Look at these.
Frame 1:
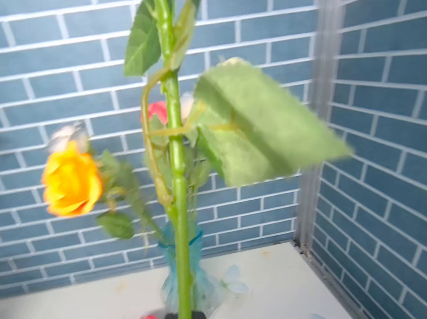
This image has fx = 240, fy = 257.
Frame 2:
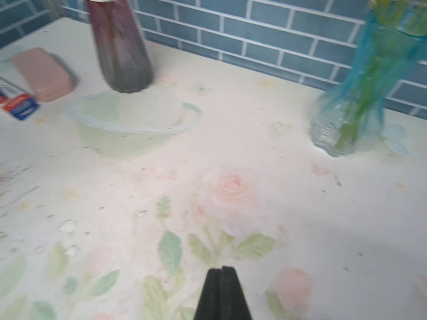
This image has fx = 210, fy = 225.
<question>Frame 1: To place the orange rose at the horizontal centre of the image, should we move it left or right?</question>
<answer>Right.</answer>
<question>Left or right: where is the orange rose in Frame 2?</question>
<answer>Right.</answer>
